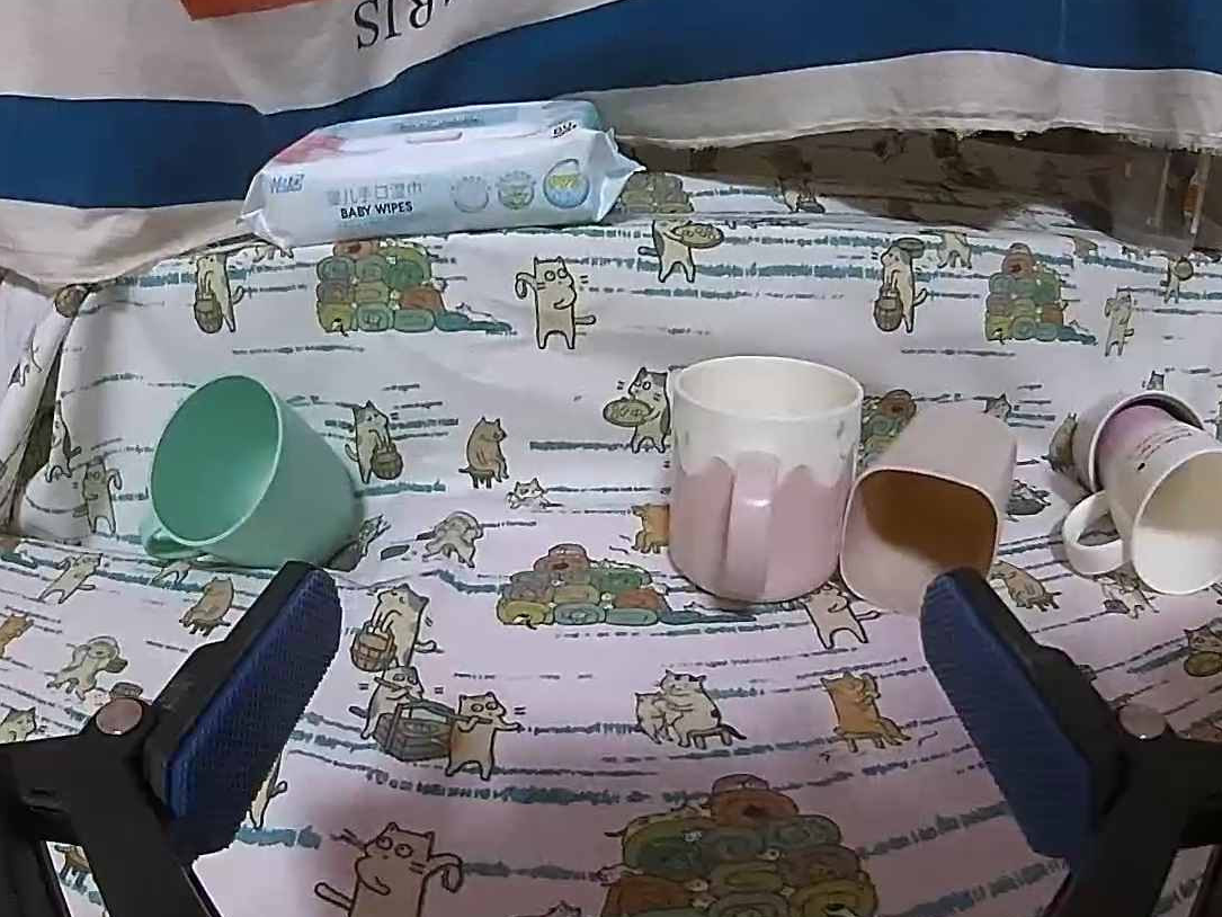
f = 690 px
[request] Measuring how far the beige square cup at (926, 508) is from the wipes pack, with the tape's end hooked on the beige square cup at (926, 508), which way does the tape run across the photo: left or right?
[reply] left
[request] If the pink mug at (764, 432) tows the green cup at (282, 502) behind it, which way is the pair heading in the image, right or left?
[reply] right
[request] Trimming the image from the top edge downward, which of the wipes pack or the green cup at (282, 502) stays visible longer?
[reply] the green cup
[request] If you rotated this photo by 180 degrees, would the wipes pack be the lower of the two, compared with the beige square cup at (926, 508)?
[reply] yes
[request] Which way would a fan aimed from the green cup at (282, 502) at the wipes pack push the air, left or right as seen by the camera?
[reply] right
